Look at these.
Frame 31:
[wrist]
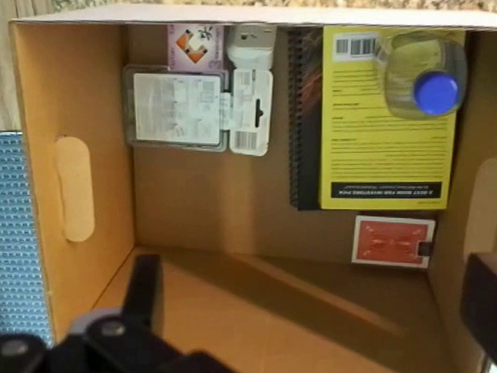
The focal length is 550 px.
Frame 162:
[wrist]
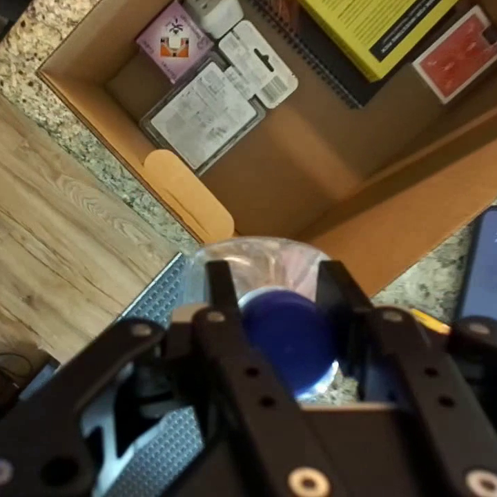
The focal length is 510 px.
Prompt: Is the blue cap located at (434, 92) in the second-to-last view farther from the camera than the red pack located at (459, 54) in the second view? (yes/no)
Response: No

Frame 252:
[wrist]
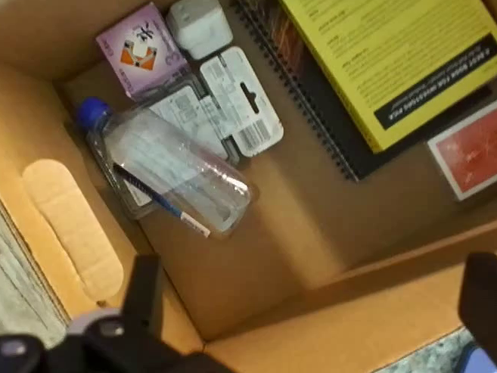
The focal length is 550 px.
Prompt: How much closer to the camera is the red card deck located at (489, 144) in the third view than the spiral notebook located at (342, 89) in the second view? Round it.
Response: 3 inches

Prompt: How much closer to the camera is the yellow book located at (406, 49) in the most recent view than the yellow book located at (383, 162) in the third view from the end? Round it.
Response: 5 inches

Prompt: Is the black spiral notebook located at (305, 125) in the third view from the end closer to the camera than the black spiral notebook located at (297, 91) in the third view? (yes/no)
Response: No

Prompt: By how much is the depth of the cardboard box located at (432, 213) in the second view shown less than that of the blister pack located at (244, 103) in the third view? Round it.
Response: 3 inches

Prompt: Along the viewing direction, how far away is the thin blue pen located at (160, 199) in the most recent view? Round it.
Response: 21 inches

